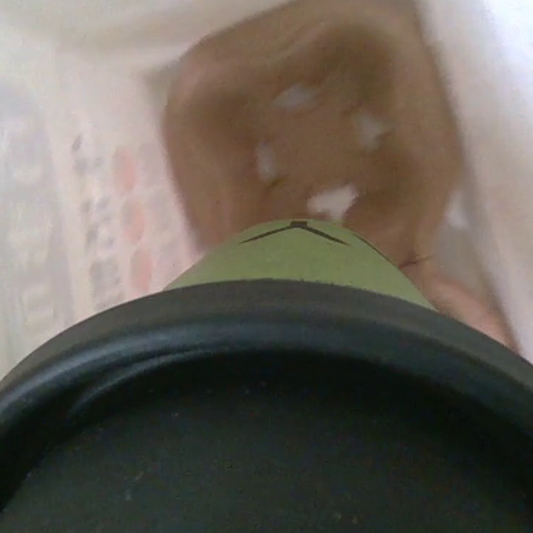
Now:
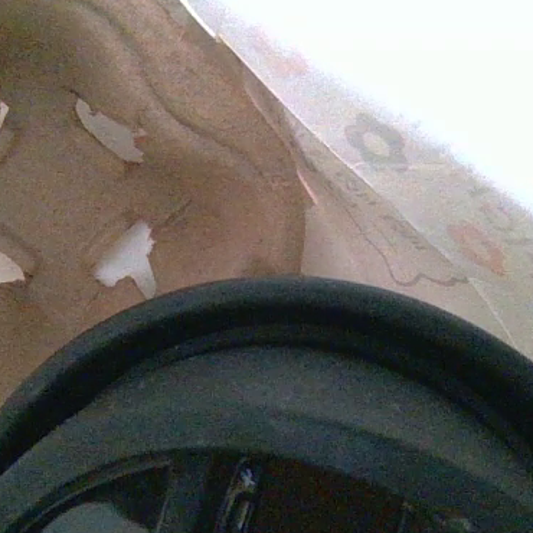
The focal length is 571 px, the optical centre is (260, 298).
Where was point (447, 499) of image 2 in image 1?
on the gripper
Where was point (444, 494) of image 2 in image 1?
on the gripper
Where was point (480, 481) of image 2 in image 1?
on the gripper
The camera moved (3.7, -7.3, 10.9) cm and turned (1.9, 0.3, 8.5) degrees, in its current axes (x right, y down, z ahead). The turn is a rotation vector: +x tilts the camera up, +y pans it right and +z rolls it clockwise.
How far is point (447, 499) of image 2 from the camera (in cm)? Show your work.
Match in image 1: it moves with the camera, so can't triangulate
Estimated depth ≈ 4.9 cm
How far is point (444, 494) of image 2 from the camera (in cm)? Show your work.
Match in image 1: it moves with the camera, so can't triangulate
Estimated depth ≈ 4.9 cm
